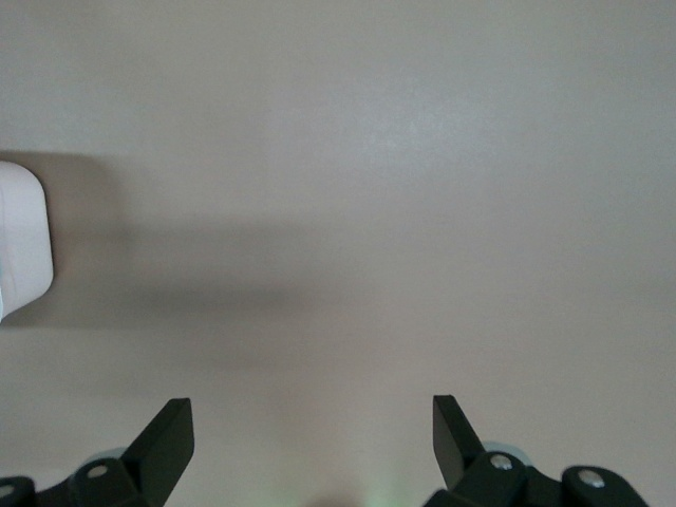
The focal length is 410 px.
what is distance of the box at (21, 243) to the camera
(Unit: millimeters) The depth is 507 mm.
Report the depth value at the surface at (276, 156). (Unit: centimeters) 56.6 cm or so.
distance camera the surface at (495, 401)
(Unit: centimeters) 64.3 cm, roughly.
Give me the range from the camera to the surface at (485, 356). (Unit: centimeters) It's roughly 62.7 cm from the lens.
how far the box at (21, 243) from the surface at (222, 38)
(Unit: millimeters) Estimated: 365 mm.
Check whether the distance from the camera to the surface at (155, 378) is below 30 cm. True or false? False.
